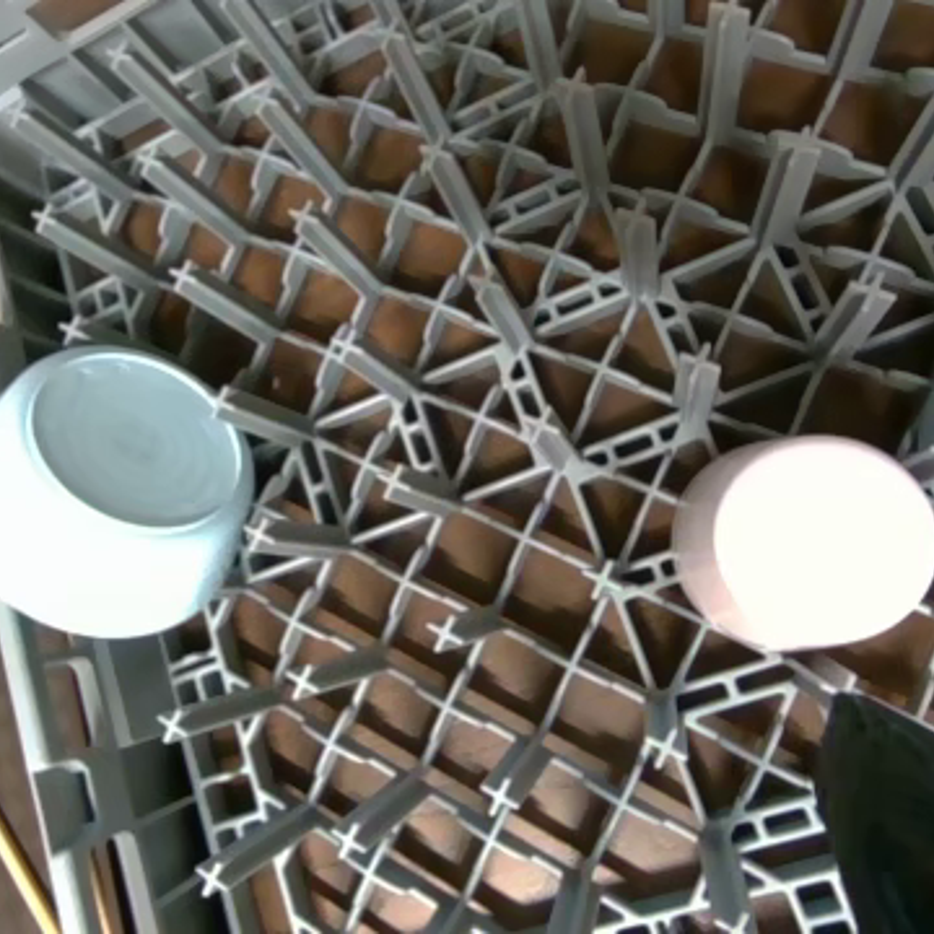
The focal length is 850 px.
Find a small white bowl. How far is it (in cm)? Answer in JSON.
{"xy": [102, 470], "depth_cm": 29.6}
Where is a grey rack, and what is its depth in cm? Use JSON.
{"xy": [535, 263], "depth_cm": 36.7}
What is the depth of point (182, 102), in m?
0.384
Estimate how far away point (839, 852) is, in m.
0.090
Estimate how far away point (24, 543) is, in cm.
28.6
